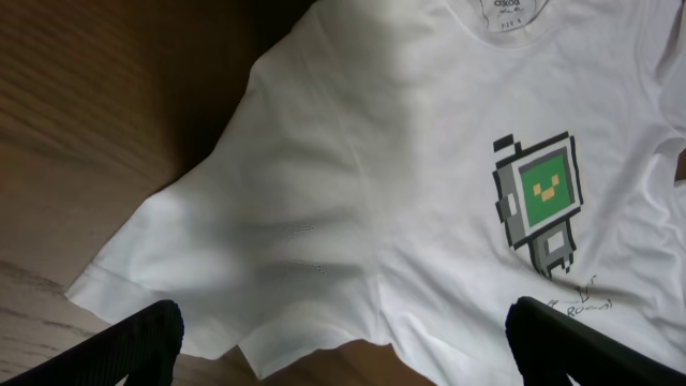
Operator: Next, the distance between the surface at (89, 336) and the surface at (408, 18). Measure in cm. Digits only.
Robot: 29.0
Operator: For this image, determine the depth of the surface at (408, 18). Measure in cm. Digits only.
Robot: 25.8
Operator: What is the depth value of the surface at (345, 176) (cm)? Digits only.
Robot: 24.5
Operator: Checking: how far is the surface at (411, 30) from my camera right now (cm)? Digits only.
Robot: 25.9
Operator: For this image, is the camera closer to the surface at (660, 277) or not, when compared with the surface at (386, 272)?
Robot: no
